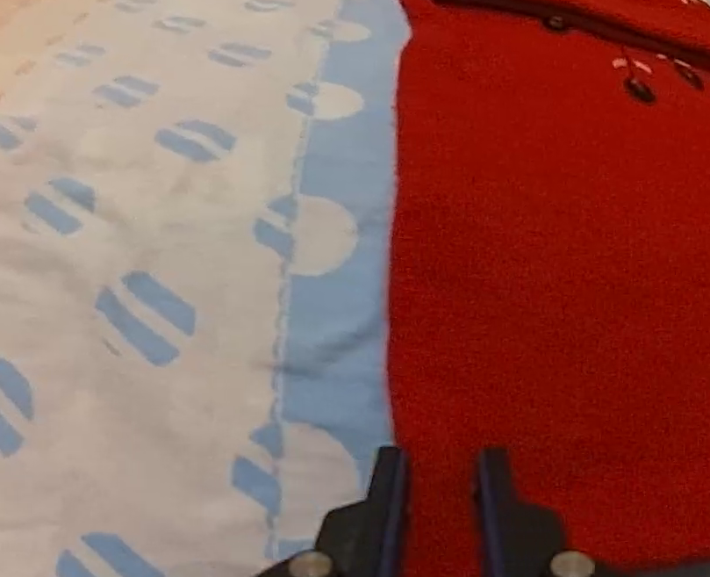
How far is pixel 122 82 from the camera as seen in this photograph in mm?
208

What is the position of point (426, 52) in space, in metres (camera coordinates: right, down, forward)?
(0.028, -0.104, 0.218)

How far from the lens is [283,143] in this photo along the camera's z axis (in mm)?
182

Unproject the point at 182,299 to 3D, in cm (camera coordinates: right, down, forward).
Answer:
(-4.7, 0.3, 14.1)

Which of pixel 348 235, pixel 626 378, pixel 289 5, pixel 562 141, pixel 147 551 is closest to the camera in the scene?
pixel 147 551

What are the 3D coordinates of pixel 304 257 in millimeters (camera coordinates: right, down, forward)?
(-15, -9, 152)

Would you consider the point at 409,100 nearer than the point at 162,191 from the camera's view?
No

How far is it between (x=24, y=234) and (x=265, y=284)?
0.281 feet

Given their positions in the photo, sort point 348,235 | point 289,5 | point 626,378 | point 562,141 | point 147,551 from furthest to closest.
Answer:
point 289,5, point 562,141, point 348,235, point 626,378, point 147,551

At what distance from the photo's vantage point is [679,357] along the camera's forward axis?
130 mm

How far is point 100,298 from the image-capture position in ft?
0.46

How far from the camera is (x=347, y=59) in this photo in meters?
0.23

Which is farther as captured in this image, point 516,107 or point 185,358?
point 516,107

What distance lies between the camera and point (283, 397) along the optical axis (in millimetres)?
128

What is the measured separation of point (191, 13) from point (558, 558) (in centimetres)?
29.7

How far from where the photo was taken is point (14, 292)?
0.14m

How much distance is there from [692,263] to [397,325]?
0.10 meters

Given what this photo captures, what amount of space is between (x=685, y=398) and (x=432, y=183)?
0.10m

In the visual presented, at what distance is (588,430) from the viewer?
119 millimetres

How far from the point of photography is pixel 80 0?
282mm

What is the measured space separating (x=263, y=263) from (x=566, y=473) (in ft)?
0.32

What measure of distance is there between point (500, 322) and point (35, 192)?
158 mm
